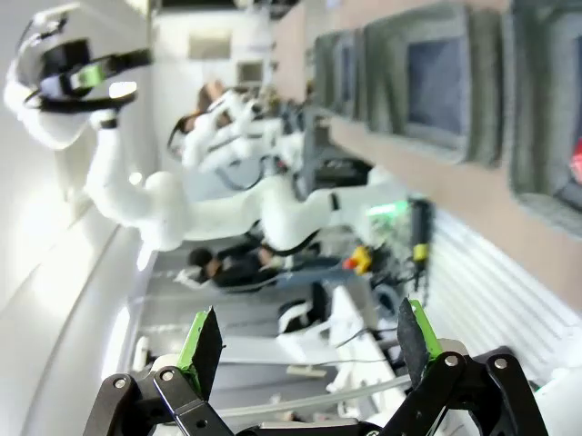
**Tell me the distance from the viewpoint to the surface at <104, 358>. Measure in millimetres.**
Around 2558 millimetres.

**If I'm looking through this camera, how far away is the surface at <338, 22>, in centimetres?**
Around 84.3 centimetres.

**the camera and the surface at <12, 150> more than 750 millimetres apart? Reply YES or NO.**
YES.

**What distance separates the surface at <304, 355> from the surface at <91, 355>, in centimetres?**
Around 225.7 centimetres.

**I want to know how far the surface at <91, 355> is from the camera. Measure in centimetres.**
Around 233.7 centimetres.

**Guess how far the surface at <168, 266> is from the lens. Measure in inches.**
Around 181.2 inches.

